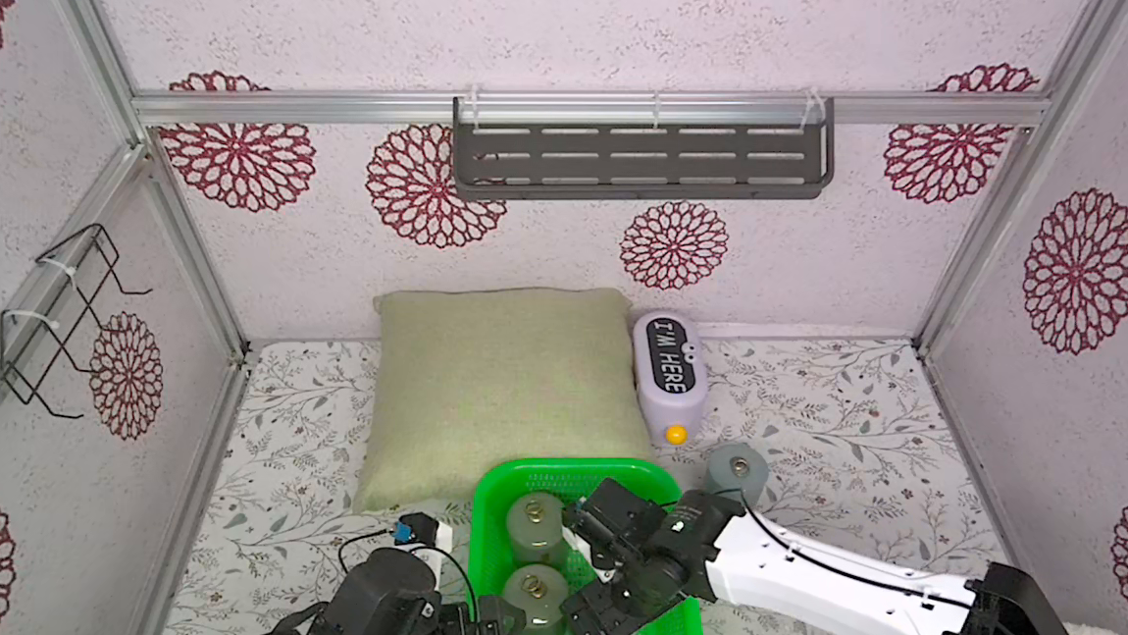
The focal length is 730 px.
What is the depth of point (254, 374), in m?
1.217
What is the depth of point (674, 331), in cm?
111.8
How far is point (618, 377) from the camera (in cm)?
103.9
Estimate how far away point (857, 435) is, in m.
1.122
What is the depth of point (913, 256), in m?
1.173
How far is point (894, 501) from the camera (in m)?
1.045
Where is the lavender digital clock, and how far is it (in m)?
(670, 353), 1.081 m
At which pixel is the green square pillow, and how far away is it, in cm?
(537, 375), 101.9 cm
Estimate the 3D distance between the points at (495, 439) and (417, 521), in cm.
30.6
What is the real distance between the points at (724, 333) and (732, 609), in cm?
52.9
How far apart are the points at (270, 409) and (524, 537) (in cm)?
50.0
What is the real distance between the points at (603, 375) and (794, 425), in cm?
32.8
